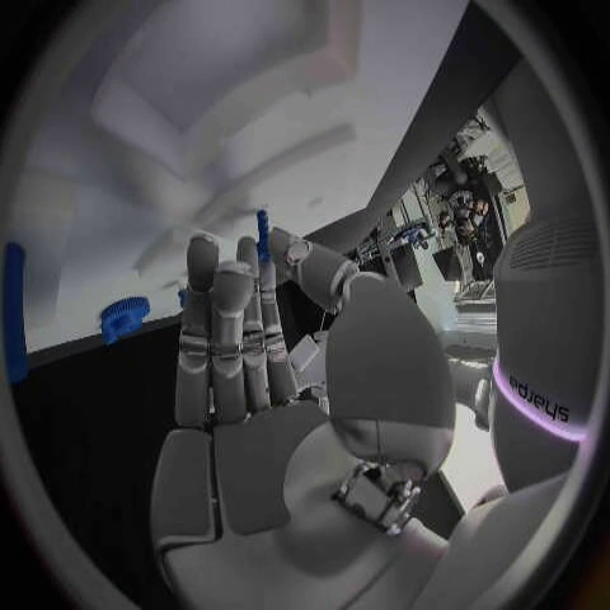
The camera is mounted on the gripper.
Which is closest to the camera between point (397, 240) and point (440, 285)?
Point (397, 240), it seems.
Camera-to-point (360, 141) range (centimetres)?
Roughly 9.1 cm.
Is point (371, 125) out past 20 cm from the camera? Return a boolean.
false
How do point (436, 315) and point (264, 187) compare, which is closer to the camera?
Point (264, 187).
